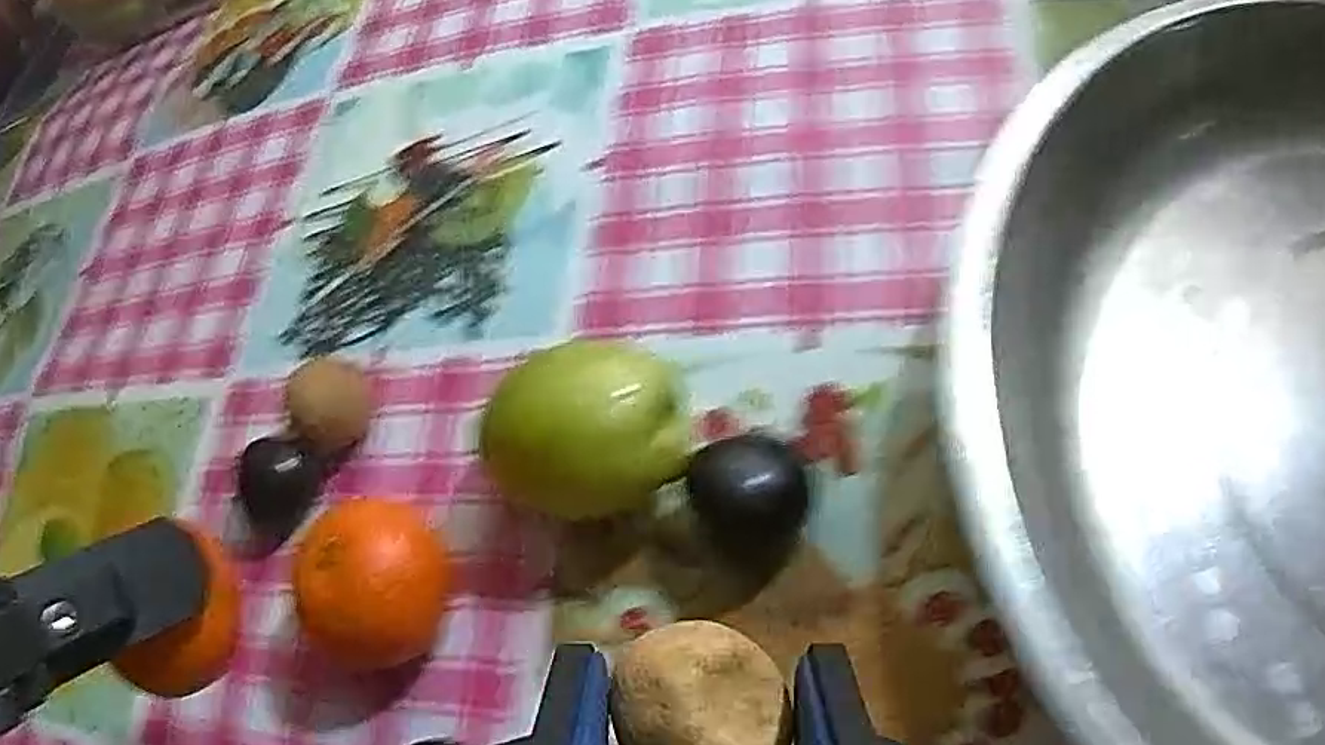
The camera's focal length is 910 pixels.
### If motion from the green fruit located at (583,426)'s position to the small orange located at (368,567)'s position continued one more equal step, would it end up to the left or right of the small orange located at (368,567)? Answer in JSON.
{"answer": "left"}

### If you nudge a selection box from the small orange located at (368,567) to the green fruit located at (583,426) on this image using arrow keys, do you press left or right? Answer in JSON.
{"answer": "right"}

